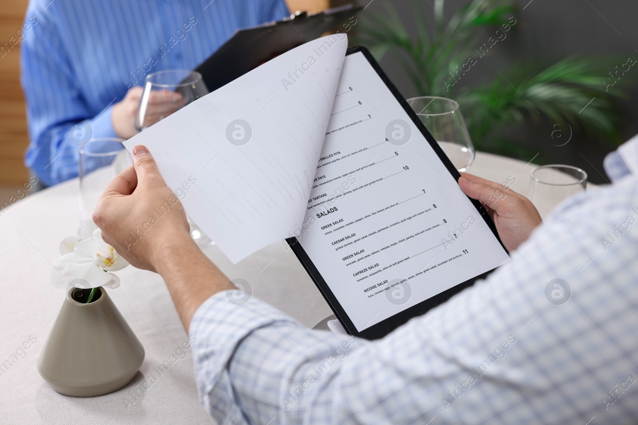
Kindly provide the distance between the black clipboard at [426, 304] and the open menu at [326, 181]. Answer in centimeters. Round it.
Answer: approximately 16 centimeters
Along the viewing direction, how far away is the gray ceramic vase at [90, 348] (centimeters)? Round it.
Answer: approximately 75 centimeters
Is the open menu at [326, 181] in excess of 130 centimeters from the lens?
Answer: no
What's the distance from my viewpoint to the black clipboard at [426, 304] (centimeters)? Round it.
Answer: approximately 80 centimeters
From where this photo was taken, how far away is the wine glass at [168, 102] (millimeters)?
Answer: approximately 1005 millimeters
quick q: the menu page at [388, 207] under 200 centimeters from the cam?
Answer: yes
